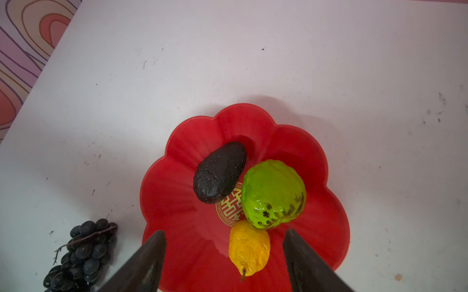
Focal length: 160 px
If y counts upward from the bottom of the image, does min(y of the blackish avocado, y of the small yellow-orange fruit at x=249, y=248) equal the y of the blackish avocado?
No.
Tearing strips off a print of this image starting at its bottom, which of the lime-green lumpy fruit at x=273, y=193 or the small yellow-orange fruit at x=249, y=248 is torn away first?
The small yellow-orange fruit.
